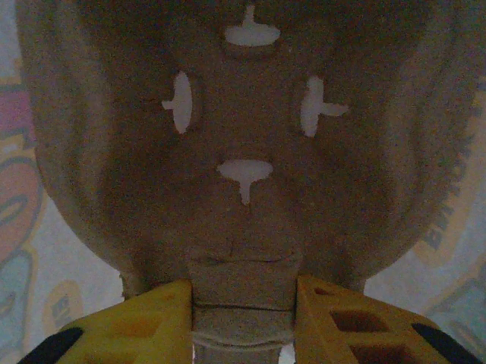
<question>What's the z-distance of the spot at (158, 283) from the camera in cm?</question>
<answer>9.1</answer>
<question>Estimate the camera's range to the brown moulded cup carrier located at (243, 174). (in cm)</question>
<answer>11.9</answer>
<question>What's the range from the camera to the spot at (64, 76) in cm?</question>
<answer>7.9</answer>
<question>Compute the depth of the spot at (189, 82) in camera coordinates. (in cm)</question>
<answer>10.9</answer>
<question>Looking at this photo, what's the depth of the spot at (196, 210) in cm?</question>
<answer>10.3</answer>
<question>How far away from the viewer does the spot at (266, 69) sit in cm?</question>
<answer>10.9</answer>
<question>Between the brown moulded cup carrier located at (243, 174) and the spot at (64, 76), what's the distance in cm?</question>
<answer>6.8</answer>
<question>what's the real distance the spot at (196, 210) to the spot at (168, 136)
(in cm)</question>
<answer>2.9</answer>
